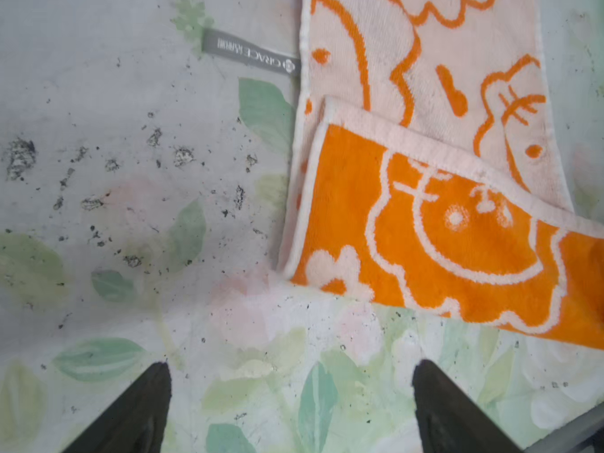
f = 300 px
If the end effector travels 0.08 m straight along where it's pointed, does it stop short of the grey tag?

yes

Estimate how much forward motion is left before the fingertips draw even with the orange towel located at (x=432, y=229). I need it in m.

0.120

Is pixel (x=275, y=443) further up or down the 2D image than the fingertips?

down

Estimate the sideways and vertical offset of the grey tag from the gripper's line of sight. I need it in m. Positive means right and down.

-0.022, -0.084

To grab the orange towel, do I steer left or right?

right

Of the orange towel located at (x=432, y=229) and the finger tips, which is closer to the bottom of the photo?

the finger tips

